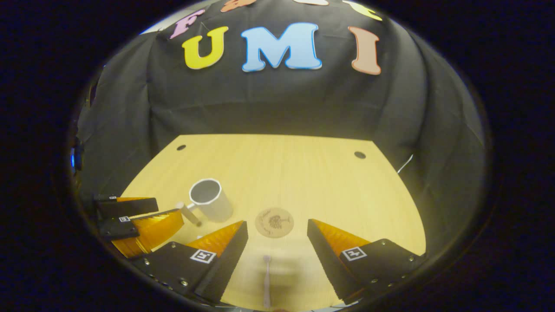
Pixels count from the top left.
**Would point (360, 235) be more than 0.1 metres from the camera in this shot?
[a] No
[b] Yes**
[b]

